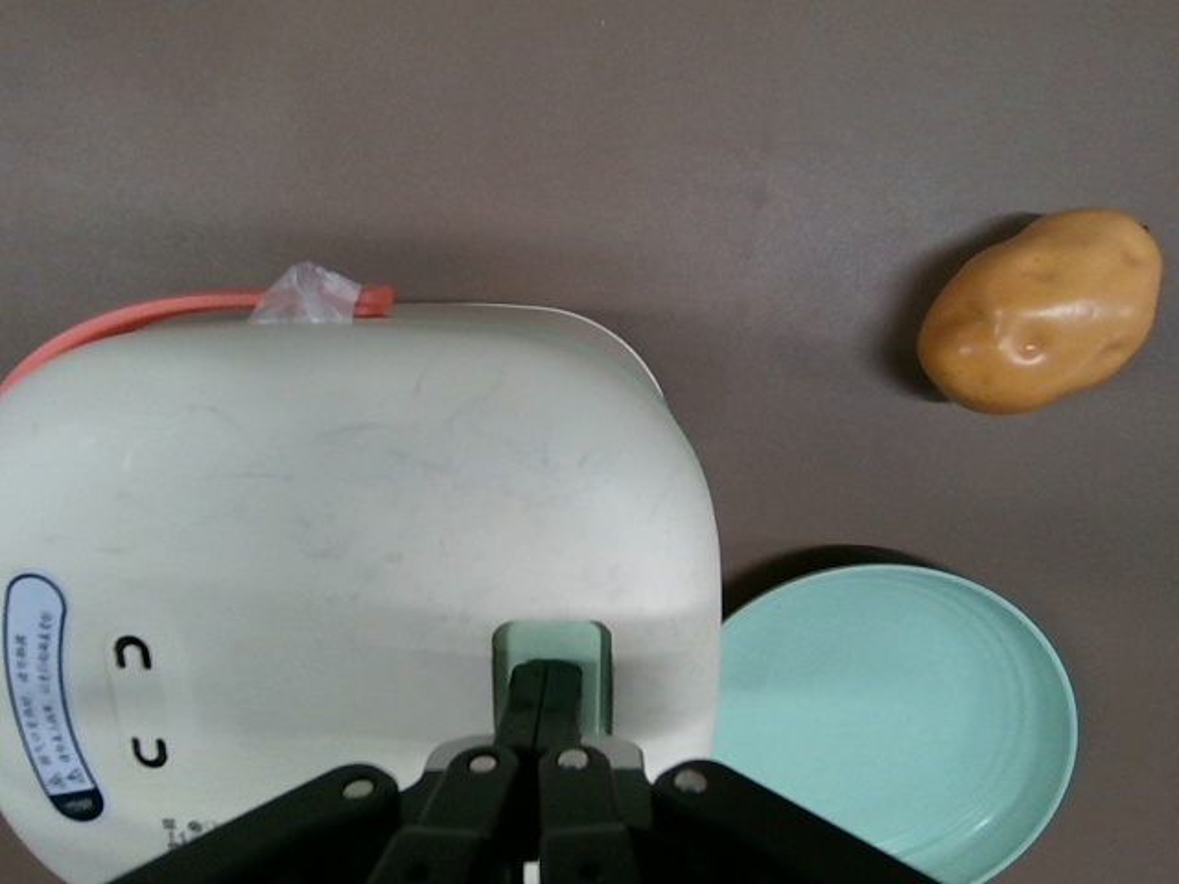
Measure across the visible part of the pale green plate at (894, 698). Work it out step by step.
Real size ≈ 18.2 cm
Edges: (738, 612), (1064, 790)
Apparent size = sqrt((1064 - 738)^2 + (790 - 612)^2) = 371 px
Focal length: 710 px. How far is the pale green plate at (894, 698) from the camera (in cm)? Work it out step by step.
Depth = focal length * real size / apparent size = 710 * 18.2 / 371 = 34.8 cm
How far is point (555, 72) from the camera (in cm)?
29.5
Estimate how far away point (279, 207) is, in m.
0.313
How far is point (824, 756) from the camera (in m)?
0.365
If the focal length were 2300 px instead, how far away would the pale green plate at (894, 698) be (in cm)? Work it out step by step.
Depth = focal length * real size / apparent size = 2300 * 18.2 / 371 = 112.8 cm
